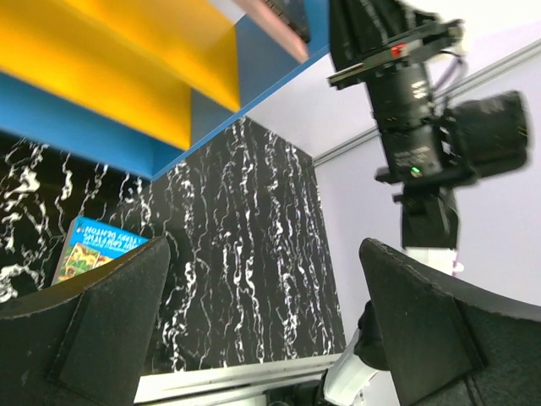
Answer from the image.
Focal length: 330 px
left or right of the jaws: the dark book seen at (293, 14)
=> Should be right.
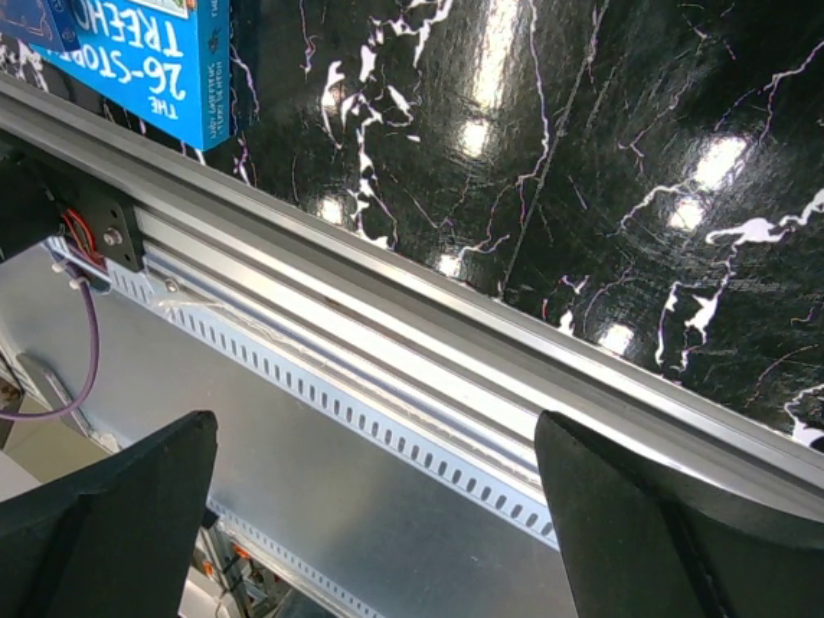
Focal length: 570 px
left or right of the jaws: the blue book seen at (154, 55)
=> Should be left.
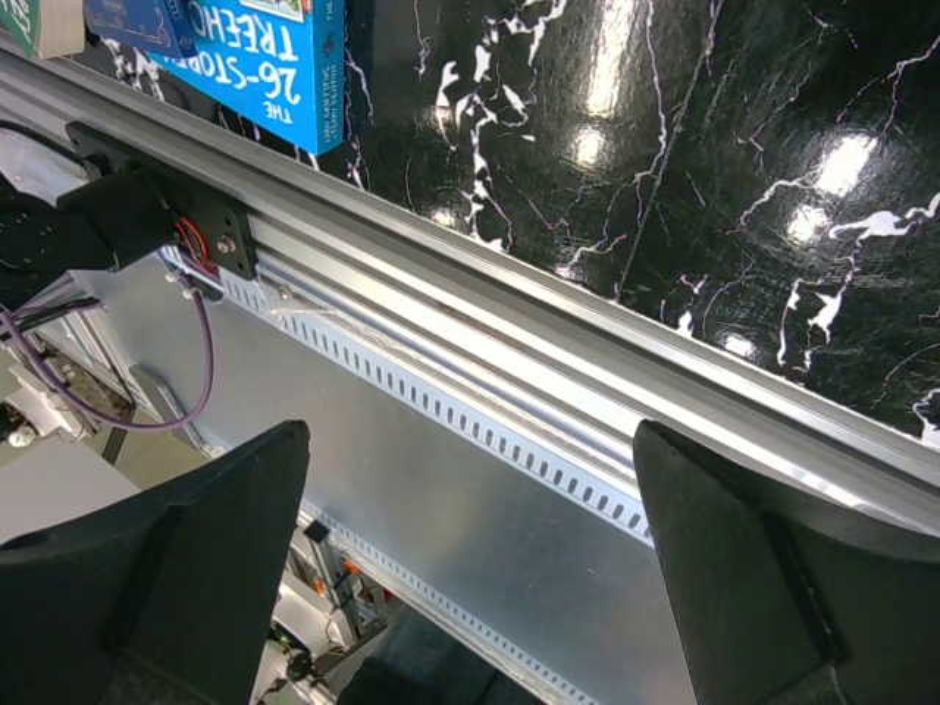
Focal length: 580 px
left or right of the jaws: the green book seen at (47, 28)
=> Should be left.
